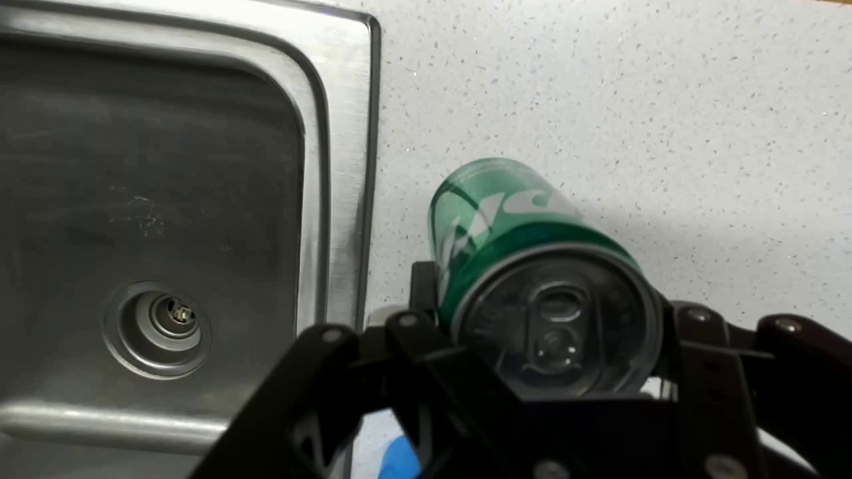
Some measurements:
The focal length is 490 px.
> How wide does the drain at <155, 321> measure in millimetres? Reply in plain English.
110 mm, roughly.
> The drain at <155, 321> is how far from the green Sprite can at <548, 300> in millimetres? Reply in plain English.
Roughly 507 mm.
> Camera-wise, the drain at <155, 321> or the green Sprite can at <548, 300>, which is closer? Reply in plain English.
The green Sprite can, I think.
